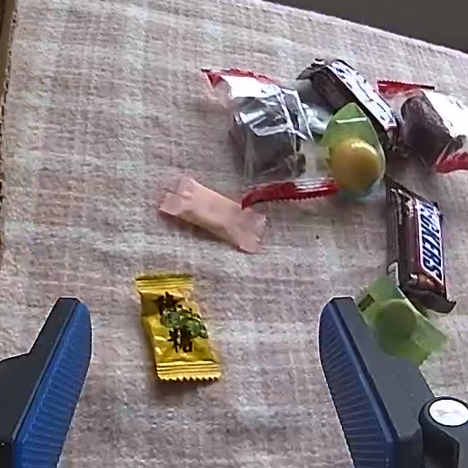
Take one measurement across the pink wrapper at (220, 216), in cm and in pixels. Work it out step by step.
True size ≈ 5.0 cm
Edge pixels: (166, 191), (262, 236)
Apparent size = √((262 − 166)² + (236 − 191)²) = 106 px
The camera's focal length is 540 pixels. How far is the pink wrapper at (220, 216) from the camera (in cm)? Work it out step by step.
Distance from the camera = focal length × true size ÷ apparent size = 540 × 5.0 ÷ 106 = 25.5 cm
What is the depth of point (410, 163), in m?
0.317
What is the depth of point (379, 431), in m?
0.073
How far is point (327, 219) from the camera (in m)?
0.273
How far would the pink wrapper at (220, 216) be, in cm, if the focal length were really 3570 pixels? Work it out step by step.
Distance from the camera = focal length × true size ÷ apparent size = 3570 × 5.0 ÷ 106 = 168.4 cm
